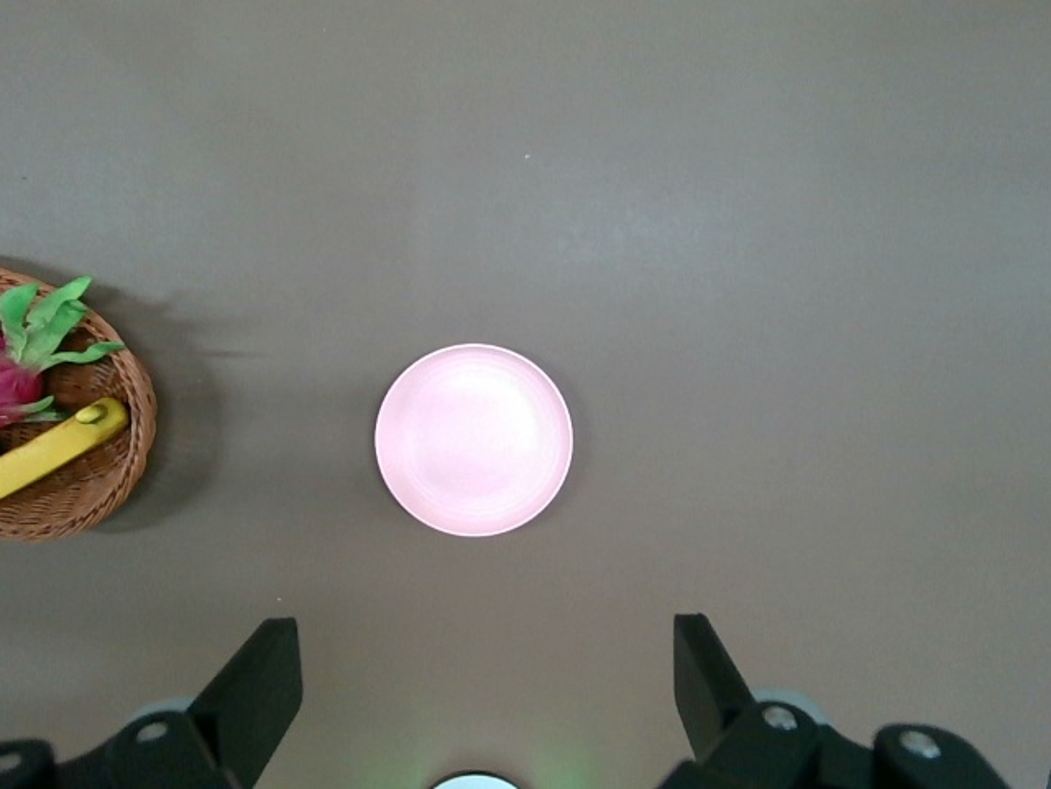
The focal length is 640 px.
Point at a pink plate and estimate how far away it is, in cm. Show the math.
Pixel: (472, 426)
Edge pixels: (405, 371), (542, 508)
Span in the image = sqrt((542 - 405)^2 + (508 - 371)^2) = 194 px
Physical span ≈ 19.5 cm
Depth = focal length * physical span / span in the image = 640 * 19.5 / 194 = 64.3 cm
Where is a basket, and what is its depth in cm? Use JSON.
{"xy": [74, 497], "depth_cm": 62.3}
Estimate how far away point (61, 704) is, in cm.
68.6
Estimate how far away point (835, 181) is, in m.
0.629
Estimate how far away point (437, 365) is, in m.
0.633
